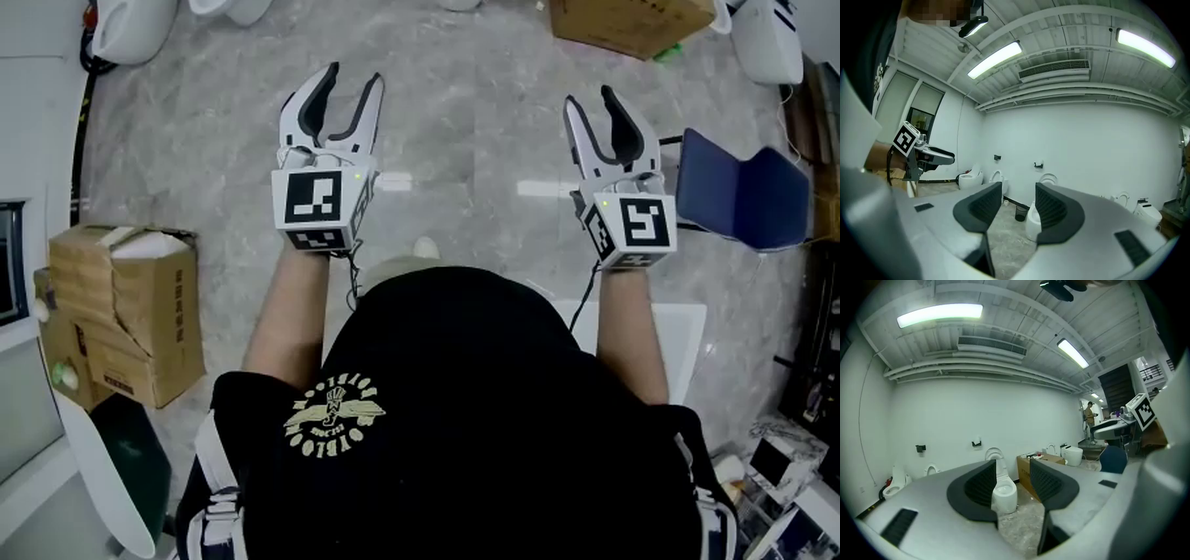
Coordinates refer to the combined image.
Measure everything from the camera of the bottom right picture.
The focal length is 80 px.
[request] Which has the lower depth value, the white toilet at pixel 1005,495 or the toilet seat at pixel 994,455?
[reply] The white toilet sits closer.
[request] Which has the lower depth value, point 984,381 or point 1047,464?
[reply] Point 1047,464 sits closer.
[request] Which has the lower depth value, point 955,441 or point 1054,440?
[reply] Point 955,441 sits closer.
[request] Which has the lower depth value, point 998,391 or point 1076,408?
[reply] Point 998,391 sits closer.
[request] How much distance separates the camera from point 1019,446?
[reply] About 6.2 ft from the camera.
